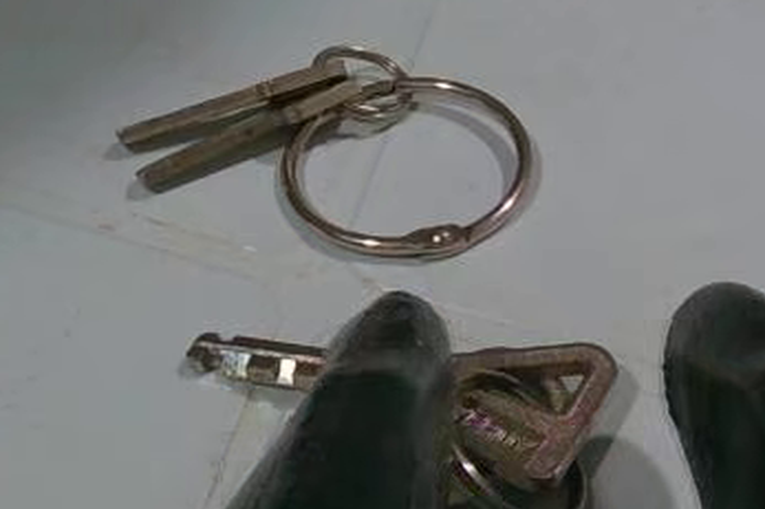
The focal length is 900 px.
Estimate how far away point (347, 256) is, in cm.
13.9
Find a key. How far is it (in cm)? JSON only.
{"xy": [197, 120], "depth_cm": 15.6}
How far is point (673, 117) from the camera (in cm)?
16.8
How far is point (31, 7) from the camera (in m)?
0.182
